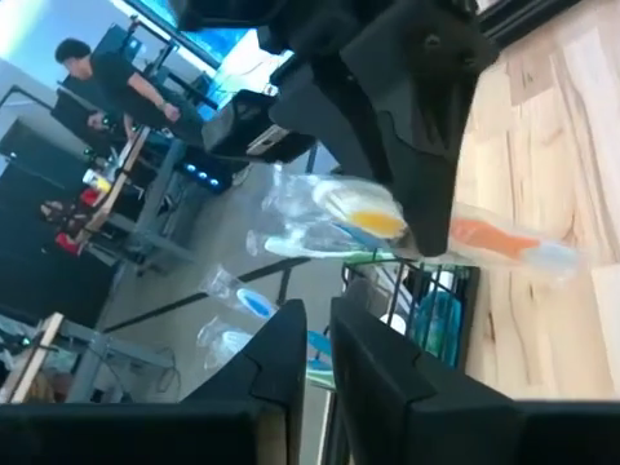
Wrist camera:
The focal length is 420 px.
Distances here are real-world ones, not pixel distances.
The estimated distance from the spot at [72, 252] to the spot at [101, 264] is 0.27 m.
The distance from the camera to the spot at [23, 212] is 3.34 m.
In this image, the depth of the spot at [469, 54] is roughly 0.15 m.
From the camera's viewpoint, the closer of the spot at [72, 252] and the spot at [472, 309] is the spot at [472, 309].
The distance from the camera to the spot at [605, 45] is 0.42 m.
